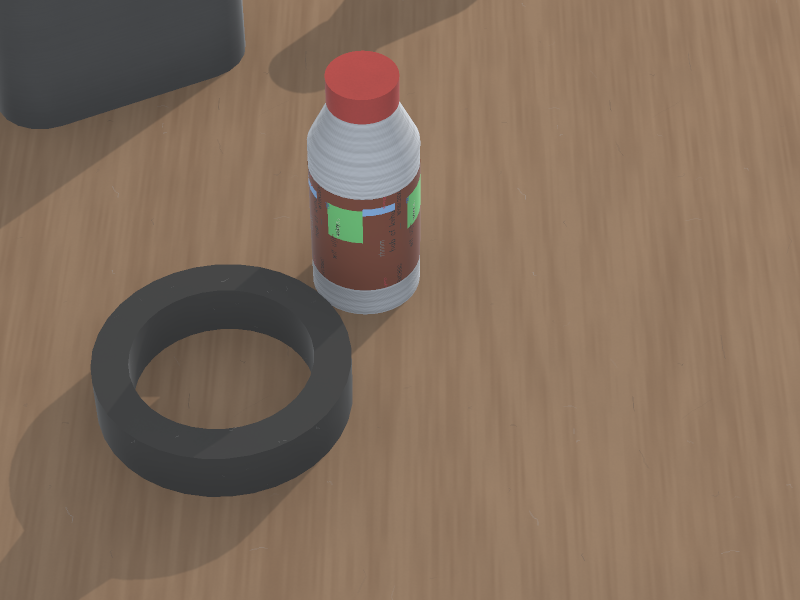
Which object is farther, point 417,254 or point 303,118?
point 303,118

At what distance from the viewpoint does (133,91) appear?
41.48 inches

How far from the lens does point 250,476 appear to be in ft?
2.92

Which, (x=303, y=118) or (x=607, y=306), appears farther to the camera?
(x=303, y=118)

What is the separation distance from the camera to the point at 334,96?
89.1cm

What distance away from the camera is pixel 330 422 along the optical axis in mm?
902

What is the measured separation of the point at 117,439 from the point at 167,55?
0.741ft

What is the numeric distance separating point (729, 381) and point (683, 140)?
0.487ft

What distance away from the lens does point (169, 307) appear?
93.8cm

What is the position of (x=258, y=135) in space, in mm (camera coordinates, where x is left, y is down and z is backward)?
(66, -77, -1043)

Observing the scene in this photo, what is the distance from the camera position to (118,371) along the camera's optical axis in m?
0.91

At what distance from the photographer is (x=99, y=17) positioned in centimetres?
101.4

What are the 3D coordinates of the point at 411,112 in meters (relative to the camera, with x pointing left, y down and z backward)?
(-0.005, -0.088, -1.053)

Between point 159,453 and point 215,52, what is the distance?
0.25m

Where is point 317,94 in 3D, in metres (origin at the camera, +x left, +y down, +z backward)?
(0.039, -0.097, -1.062)

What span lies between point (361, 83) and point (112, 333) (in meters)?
0.15

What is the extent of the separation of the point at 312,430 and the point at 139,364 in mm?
90

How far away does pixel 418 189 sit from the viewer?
3.067 ft

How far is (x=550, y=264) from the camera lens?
98.5 cm

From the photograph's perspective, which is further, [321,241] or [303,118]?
[303,118]

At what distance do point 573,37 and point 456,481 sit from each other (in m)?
0.28
